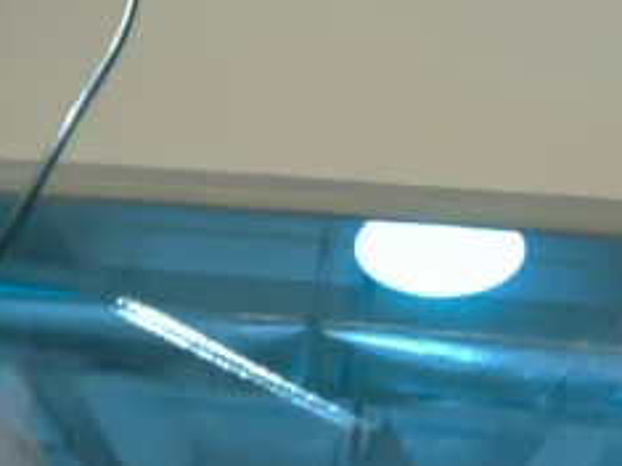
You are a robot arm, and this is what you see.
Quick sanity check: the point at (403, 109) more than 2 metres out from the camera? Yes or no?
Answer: no
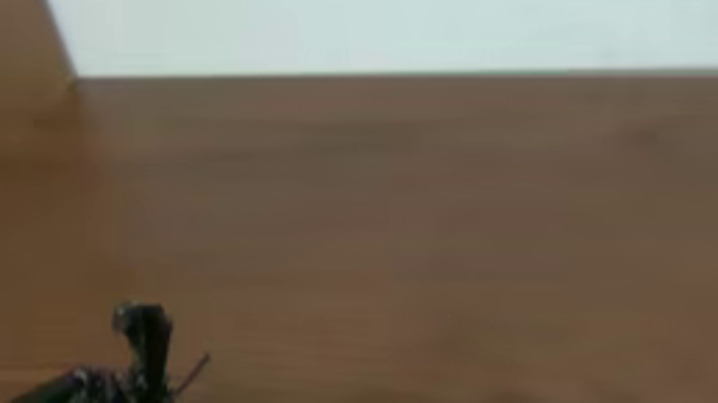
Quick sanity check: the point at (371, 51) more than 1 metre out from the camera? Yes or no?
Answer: no
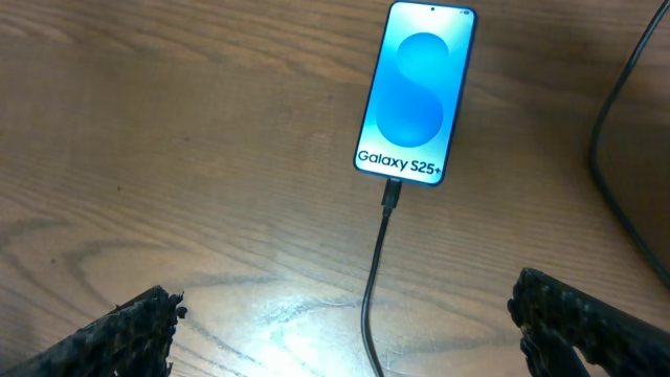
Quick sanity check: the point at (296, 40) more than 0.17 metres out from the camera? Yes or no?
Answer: yes
